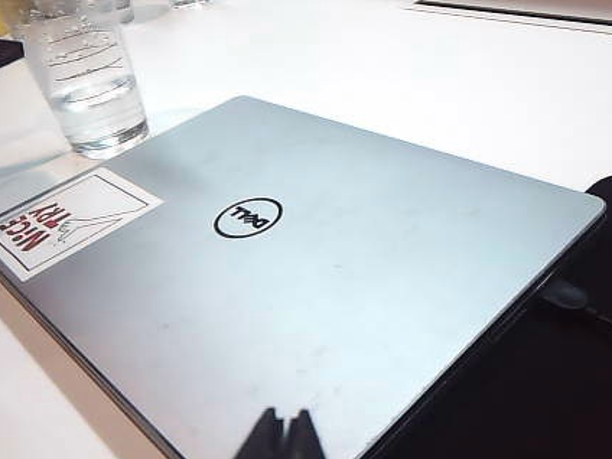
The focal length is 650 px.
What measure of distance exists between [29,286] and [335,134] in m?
0.207

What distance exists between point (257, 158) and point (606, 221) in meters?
0.221

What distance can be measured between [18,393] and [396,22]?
1.683ft

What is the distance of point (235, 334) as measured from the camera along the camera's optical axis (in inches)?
11.96

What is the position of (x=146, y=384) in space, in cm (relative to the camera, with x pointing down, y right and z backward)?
(6.6, -6.8, -29.2)

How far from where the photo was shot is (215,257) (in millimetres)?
356

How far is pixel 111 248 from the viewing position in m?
0.385

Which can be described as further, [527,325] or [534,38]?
[534,38]

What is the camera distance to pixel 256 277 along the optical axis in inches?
13.16

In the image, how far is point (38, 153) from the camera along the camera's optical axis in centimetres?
57.6

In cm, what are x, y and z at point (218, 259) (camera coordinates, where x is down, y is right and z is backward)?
(1.5, -4.6, -35.4)

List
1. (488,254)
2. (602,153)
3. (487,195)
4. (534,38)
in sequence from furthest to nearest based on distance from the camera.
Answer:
(534,38)
(602,153)
(487,195)
(488,254)

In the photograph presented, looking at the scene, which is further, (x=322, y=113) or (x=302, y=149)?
(x=322, y=113)

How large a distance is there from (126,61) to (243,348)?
31.6cm

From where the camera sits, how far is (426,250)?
323mm

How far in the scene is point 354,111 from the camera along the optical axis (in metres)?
0.520

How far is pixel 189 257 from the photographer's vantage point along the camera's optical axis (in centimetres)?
36.1

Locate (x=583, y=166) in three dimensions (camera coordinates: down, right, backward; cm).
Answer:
(-3.8, 17.1, -39.2)

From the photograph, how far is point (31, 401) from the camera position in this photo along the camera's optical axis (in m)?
0.329

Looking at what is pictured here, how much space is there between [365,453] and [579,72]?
1.249ft

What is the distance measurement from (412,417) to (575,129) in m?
0.269

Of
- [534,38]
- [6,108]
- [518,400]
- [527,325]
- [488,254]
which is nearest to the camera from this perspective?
[518,400]

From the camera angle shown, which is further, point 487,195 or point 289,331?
point 487,195
